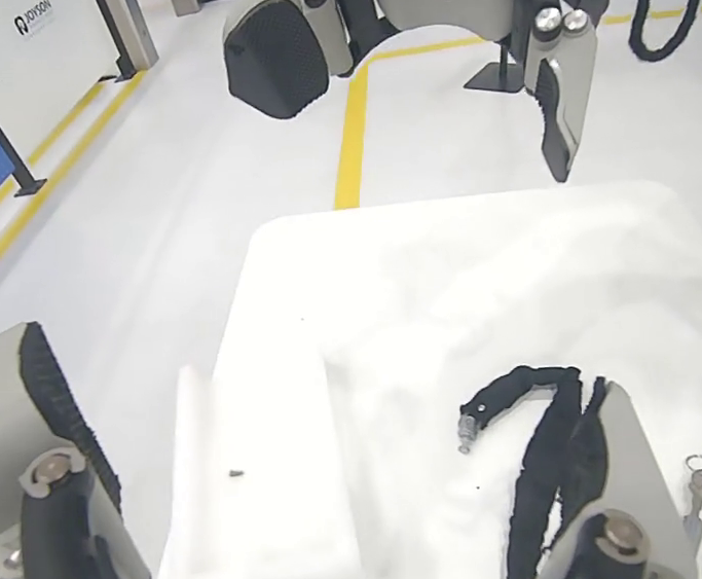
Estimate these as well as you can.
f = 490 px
<question>Quick check: how far is pixel column 662, row 438 from pixel column 200, row 382? I need it in cm. Leave out the unit.</question>
<answer>45.1</answer>
<question>What's the spatial distance between pixel column 677, row 114 and pixel column 491, row 178? I need it in cm. Leave out the unit.</question>
<answer>83.0</answer>
<question>Pixel column 509, row 154 is how far from the camera? I need it in cm. Leave out the unit.</question>
<answer>200.5</answer>
